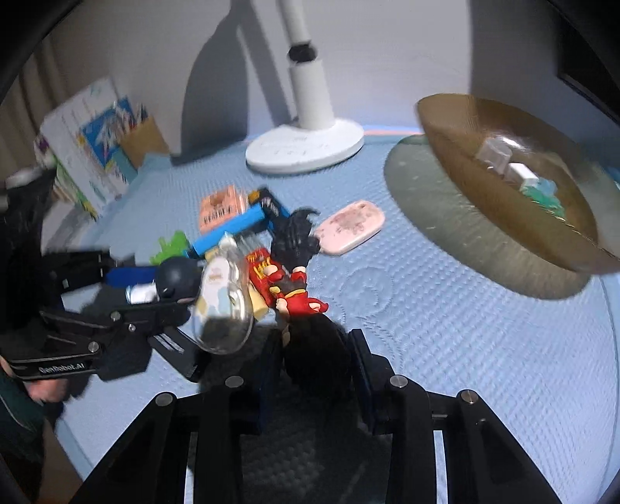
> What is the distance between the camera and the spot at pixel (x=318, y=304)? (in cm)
about 12.4cm
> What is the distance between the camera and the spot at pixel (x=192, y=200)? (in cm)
about 26.5cm
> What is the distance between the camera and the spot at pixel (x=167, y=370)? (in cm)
about 14.0cm
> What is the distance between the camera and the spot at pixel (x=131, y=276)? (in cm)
about 14.7cm
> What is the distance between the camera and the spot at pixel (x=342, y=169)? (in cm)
about 23.7cm
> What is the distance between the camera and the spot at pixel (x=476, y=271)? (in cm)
about 14.1cm
